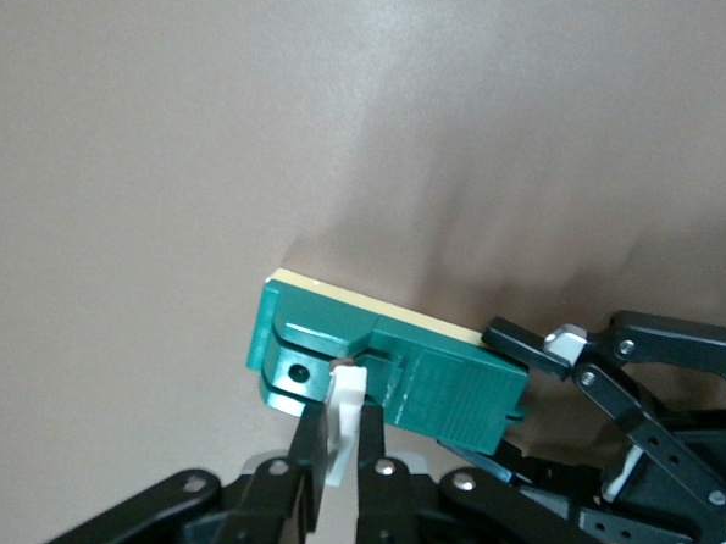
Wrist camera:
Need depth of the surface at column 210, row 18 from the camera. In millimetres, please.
approx. 198 millimetres
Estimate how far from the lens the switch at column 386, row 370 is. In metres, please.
approx. 0.194 metres
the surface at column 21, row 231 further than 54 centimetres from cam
no
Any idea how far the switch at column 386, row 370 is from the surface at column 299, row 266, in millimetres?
approx. 64 millimetres
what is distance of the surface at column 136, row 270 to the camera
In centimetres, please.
approx. 23.5 centimetres
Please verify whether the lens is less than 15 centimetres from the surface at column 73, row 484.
no
